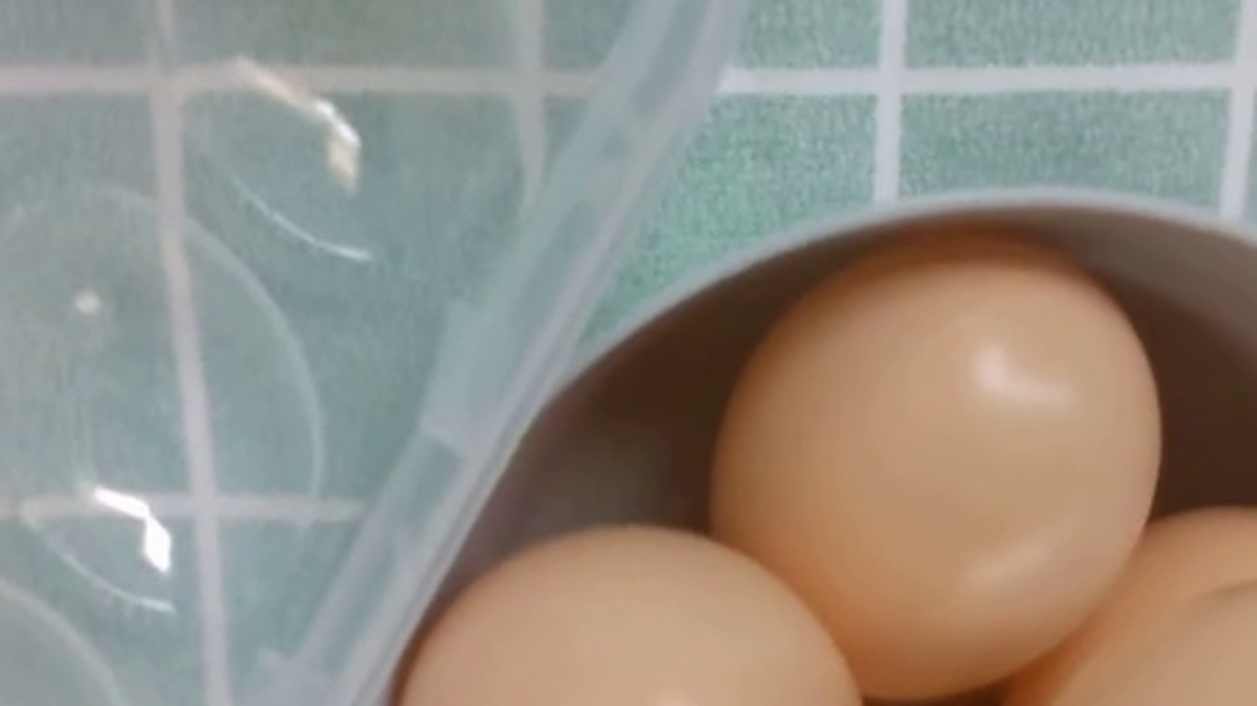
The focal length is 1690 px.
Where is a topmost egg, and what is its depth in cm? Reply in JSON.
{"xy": [941, 437], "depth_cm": 14.4}
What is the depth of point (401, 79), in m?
0.182
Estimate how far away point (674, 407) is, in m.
0.192
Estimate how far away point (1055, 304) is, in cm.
14.7
